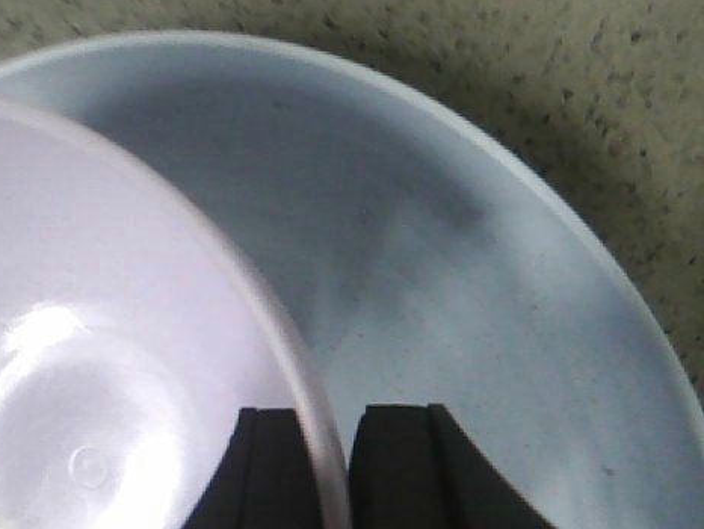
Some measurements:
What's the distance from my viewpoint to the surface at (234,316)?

5.4 in

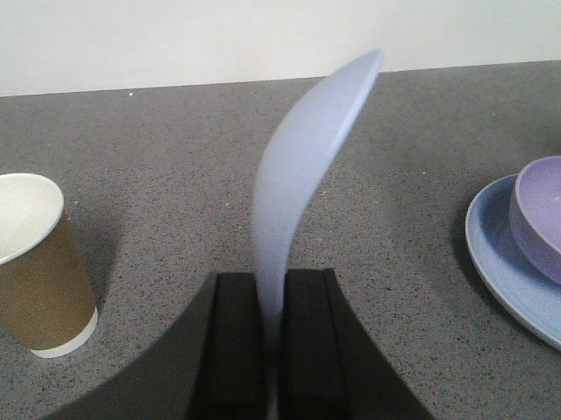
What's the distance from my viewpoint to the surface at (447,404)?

12.6 in

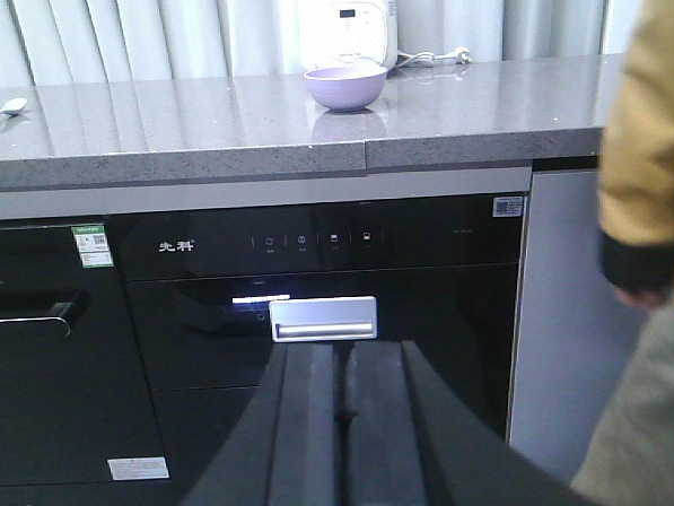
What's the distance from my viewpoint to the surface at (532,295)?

33.5 in

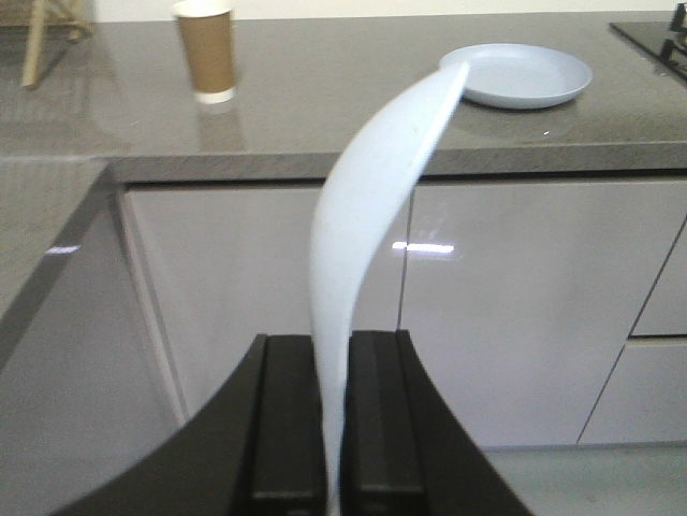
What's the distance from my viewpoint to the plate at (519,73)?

34.3 in

